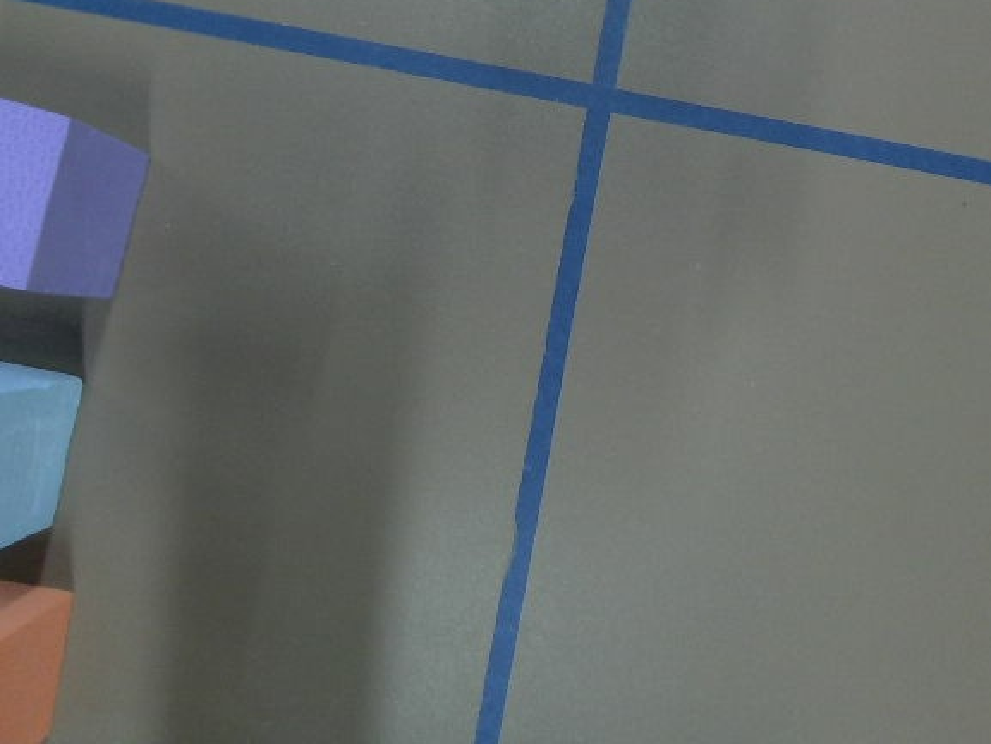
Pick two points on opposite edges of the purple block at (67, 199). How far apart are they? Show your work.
Physical size ≈ 6.2 cm
Endpoints: (58, 292), (75, 121)
Apparent size = √((75 − 58)² + (292 − 121)²) = 172 px
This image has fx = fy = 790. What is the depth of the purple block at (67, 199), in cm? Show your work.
Depth = focal length × physical size / apparent size = 790 × 6.2 / 172 = 28.5 cm
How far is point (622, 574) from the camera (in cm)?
34.2
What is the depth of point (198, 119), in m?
0.328
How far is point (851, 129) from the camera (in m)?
0.346
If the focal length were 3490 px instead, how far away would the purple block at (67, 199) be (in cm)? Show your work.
Depth = focal length × physical size / apparent size = 3490 × 6.2 / 172 = 125.8 cm
